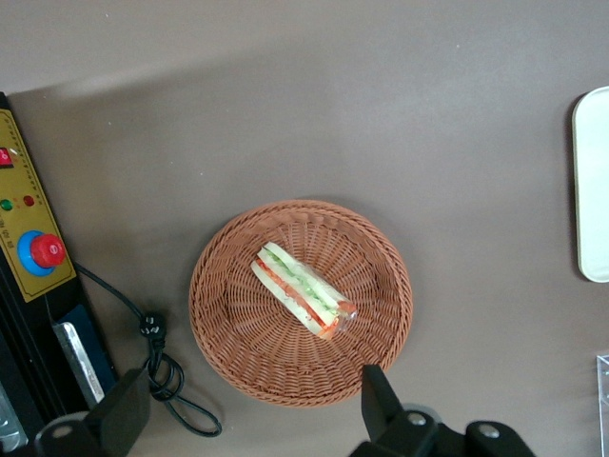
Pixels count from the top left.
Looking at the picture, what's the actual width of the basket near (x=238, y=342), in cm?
Approx. 29.2 centimetres.
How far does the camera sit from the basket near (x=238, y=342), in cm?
Approx. 53.2 centimetres.
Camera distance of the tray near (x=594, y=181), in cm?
Approx. 49.7 centimetres.
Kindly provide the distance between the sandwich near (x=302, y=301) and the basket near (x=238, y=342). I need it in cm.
Approx. 15.9 centimetres.
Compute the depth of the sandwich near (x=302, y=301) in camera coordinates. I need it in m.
Approx. 0.429 metres.
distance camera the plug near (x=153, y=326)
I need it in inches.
Approx. 20.4 inches.
